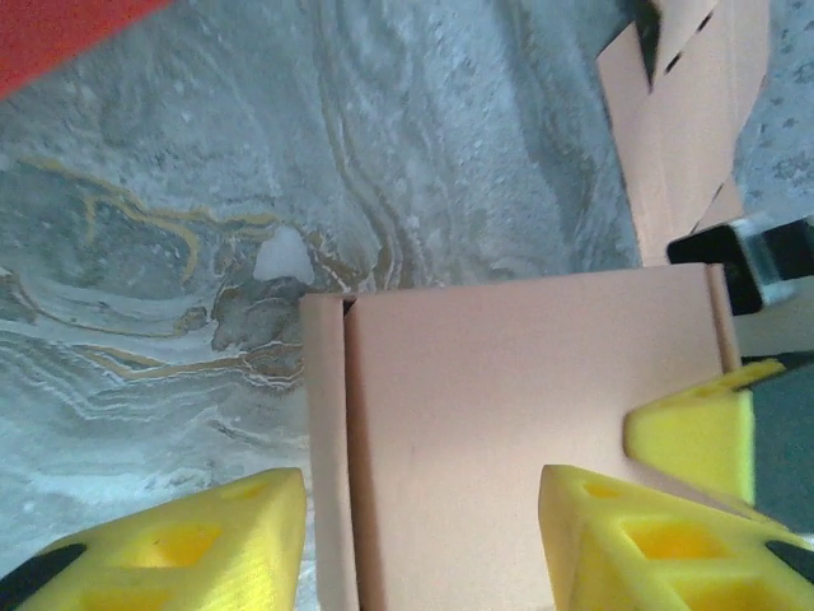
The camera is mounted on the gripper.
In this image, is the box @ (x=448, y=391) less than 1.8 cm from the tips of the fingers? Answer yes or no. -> no
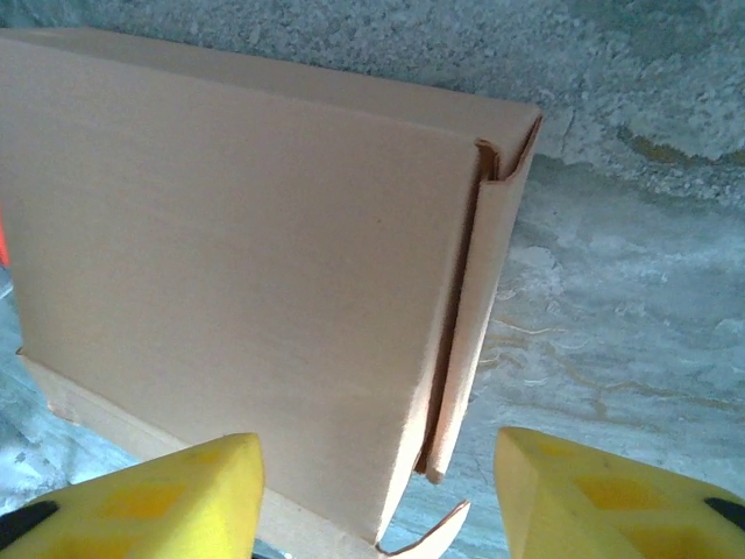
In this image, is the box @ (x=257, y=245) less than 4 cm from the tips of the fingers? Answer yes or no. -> no
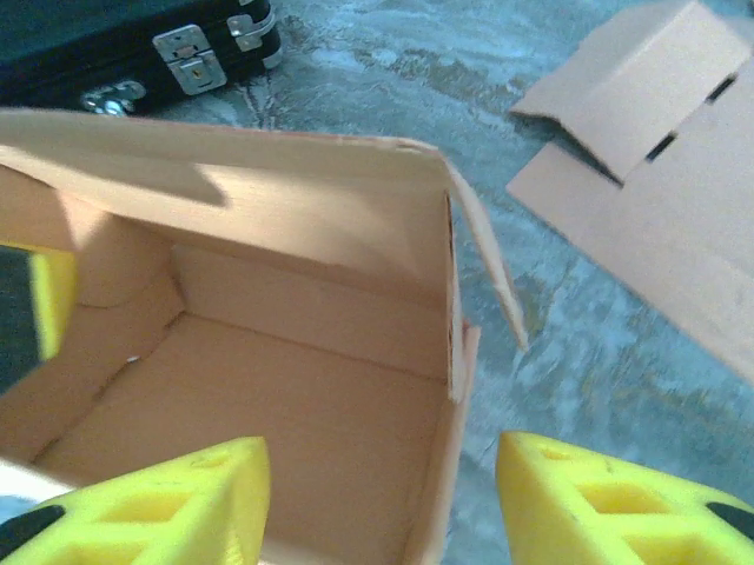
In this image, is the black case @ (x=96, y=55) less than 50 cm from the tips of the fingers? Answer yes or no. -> yes
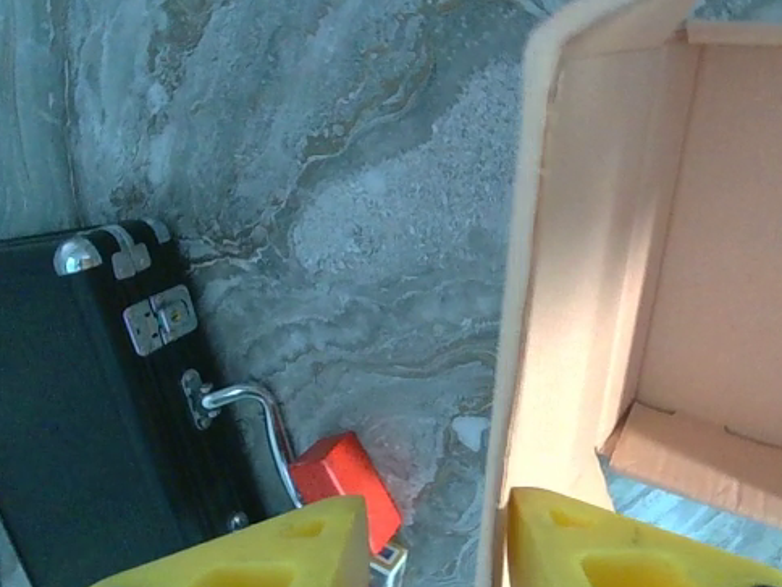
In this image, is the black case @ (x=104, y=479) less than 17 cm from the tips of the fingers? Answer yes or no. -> no
